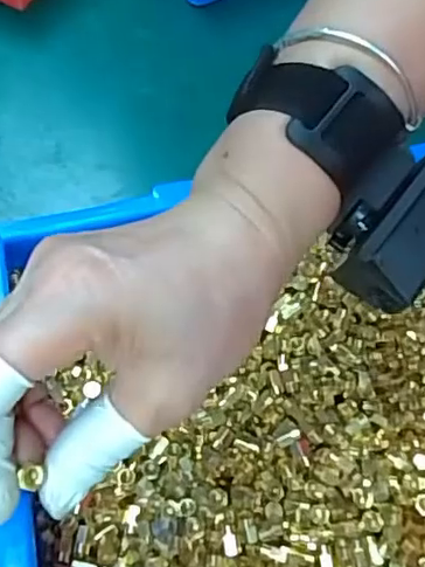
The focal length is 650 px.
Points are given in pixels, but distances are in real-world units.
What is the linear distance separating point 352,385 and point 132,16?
1.029 ft

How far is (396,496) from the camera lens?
0.32 meters

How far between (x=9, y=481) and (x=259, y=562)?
146 millimetres

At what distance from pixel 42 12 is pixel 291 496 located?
1.235ft

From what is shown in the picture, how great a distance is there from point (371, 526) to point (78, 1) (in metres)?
0.40

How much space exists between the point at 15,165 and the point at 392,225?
27.5 cm

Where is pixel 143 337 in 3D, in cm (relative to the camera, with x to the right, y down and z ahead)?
(-2.1, 1.5, 19.6)

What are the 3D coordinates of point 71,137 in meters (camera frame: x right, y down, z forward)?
(-0.096, -0.099, 0.432)

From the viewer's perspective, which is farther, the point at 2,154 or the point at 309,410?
the point at 2,154

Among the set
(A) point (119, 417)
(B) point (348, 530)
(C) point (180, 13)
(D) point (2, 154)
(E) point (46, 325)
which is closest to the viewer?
(E) point (46, 325)

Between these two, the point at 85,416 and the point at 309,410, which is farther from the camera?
the point at 309,410

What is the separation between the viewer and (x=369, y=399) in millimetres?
346

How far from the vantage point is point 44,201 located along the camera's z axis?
0.41 m

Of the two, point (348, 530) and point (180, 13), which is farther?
point (180, 13)

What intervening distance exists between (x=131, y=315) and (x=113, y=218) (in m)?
0.18

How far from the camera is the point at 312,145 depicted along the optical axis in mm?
218

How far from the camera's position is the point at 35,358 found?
0.596ft

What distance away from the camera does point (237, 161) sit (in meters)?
0.23

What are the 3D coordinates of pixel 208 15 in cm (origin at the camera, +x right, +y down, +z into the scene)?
(-0.3, -20.3, 47.7)

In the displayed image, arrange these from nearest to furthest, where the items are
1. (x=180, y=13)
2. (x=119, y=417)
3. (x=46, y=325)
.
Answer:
(x=46, y=325)
(x=119, y=417)
(x=180, y=13)

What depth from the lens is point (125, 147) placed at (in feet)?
1.43

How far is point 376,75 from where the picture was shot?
221 mm

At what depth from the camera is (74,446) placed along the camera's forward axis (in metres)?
0.21
